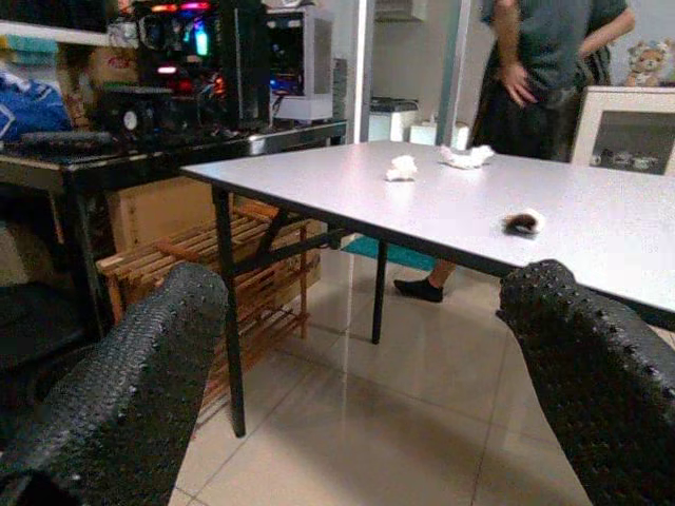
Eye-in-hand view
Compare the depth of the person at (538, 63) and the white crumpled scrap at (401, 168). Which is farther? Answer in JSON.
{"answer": "person"}
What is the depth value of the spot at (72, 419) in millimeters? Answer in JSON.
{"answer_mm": 56}
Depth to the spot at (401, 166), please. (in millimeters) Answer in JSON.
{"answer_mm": 806}
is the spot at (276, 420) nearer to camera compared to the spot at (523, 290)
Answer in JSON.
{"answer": false}
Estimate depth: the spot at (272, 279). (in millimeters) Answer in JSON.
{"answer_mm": 1253}
